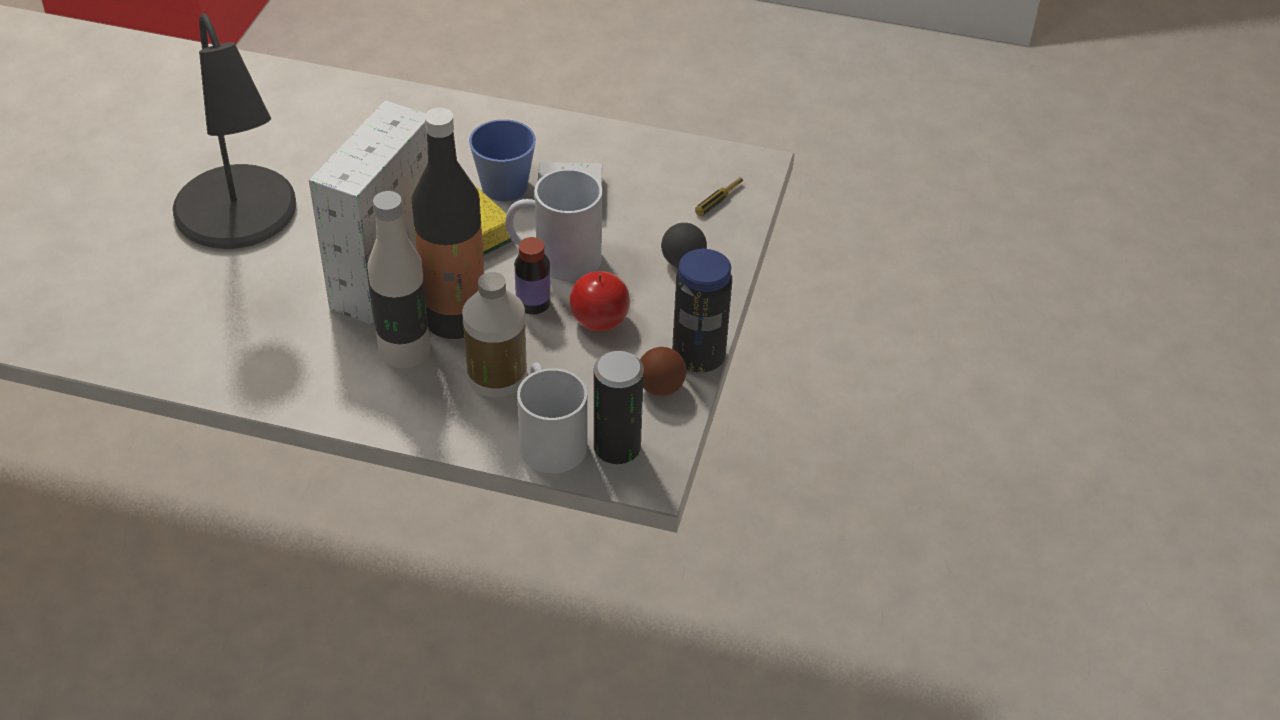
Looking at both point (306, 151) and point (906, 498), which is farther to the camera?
point (906, 498)

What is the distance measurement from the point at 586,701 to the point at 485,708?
152 mm

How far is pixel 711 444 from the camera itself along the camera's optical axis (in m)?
2.823

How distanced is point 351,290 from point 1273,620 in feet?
5.213

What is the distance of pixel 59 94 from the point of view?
2.234m

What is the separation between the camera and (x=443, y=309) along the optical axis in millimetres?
1896

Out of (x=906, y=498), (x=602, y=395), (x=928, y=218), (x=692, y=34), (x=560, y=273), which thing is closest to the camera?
(x=602, y=395)

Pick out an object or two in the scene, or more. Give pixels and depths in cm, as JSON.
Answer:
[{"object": "mug", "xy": [552, 435], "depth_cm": 174.6}]

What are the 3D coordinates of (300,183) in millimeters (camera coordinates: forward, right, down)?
(2118, -441, -229)

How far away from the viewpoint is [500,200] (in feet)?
6.896

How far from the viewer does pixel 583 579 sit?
8.595 ft

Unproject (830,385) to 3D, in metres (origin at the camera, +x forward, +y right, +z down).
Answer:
(2.926, 0.342, 0.046)

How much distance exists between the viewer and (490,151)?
2.115m

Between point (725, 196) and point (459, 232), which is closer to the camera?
point (459, 232)

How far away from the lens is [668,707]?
246.1cm

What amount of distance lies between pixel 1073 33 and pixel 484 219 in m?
2.119

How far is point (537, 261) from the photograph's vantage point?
191.1 centimetres

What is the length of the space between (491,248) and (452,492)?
2.630 ft
